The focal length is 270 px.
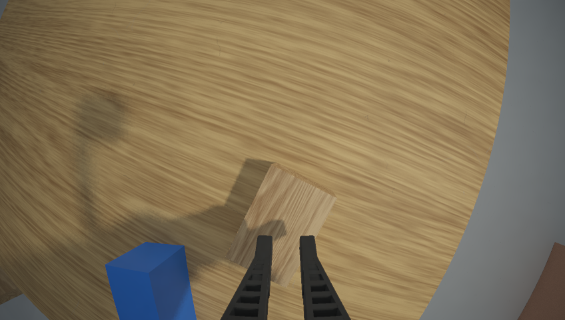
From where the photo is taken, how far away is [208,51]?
0.718ft

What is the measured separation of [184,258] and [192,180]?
0.074m

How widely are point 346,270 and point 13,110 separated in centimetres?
48.9

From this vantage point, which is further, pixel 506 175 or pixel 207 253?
pixel 506 175

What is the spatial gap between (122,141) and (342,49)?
222mm

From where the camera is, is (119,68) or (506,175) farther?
(506,175)

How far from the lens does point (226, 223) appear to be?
22.2 cm

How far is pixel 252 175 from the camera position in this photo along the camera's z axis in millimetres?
219

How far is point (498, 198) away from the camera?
2.774 ft

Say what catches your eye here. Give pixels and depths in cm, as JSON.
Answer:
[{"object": "block", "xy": [283, 219], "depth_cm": 18.0}]

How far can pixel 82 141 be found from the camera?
23.4cm

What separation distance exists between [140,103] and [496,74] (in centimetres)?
35.1

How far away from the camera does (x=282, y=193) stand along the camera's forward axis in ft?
0.588

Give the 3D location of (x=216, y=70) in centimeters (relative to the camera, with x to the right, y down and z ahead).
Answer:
(-5.7, -7.8, 21.9)

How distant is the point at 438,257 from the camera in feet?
0.679

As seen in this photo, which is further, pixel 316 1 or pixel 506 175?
pixel 506 175

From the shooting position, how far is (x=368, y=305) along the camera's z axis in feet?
0.701

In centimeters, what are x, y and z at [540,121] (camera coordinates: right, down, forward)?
(119.5, -18.0, 81.1)
